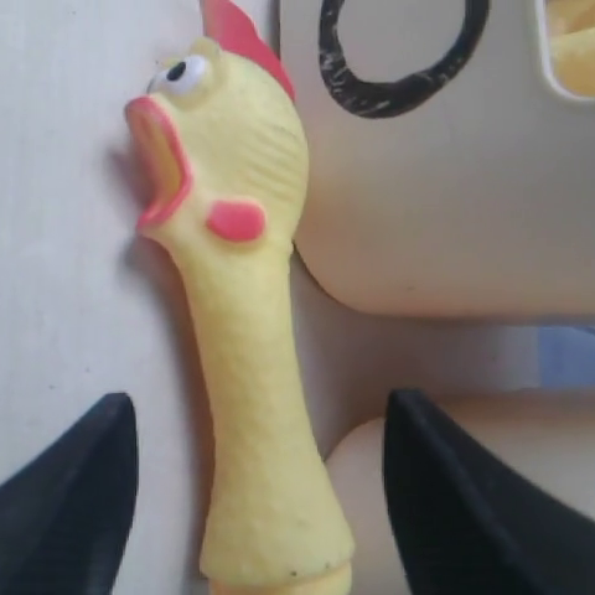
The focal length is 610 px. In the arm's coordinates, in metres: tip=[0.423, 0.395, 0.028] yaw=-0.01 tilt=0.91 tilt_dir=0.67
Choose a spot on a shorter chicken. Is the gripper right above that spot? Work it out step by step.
Shorter chicken: pixel (221, 186)
Spot straight below the gripper: (111, 416)
Error right in the image: about 0.016 m
Error up in the image: about 0.060 m
Image right, in the arm's axes = (cos(yaw), sin(yaw)) = (cos(-0.01), sin(-0.01)) = (1.000, -0.010)
Image up, in the arm's axes = (-sin(yaw), cos(yaw)) = (0.010, 1.000)
Move = error right * image right + error up * image up = 0.016 * (1.000, -0.010) + 0.060 * (0.010, 1.000) = (0.017, 0.060) m
Goal = tip + move = (0.423, 0.395) + (0.017, 0.060) = (0.440, 0.455) m
Distance to move = sqrt(0.017^2 + 0.060^2) = 0.062 m
Lined up (within 0.02 m)? 0.062 >= 0.02, so no
